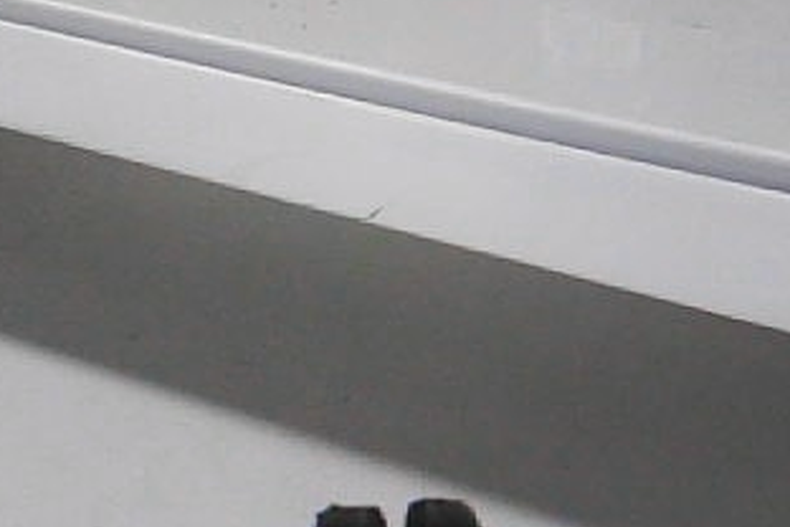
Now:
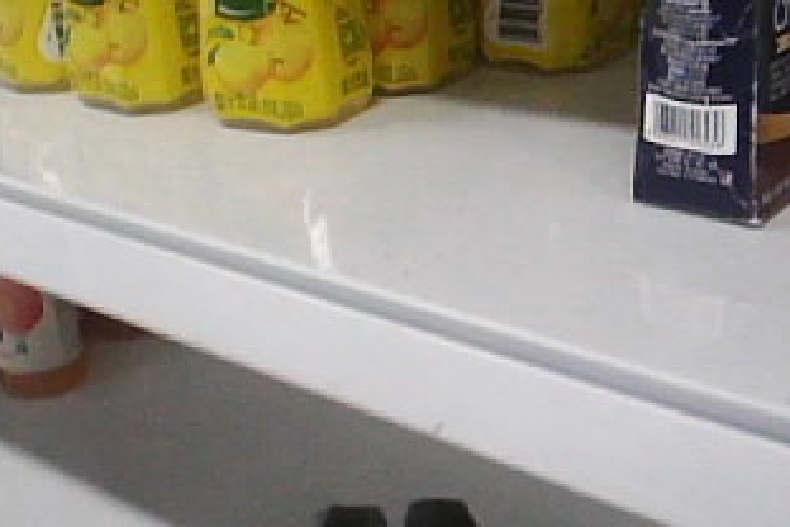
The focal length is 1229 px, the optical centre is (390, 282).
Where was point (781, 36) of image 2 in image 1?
out of view
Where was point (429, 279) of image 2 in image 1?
[327, 30]
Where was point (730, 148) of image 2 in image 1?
out of view
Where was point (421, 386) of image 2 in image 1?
[340, 161]
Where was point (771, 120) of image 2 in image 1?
out of view
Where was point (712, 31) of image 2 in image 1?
out of view
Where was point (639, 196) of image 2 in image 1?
out of view
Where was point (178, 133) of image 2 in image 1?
out of view
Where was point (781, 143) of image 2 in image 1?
out of view
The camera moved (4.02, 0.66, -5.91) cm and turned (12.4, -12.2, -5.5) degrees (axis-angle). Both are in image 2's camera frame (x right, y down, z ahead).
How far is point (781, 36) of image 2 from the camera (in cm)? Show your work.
Same point in image 1: out of view, so can't triangulate
Estimated depth ≈ 36.3 cm
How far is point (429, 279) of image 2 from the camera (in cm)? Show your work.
Same point in image 1: (327, 30)
Lens distortion: small
Without the rotation = (327, 30) rotated by (-12.4, 12.2, 5.5) degrees = (601, 306)
Parallax in x = 601 − 429 = 172 px
Pixels from centre = 601 − 390 = 211 px
Depth = (focal length × move right − pixels from centre × move ahead) / parallax = (1229 × 4.02 − 211 × (-5.91)) / 172 = (4940.58 − (-1247.01)) / 172 = 6187.59 / 172 = 36.0 cm
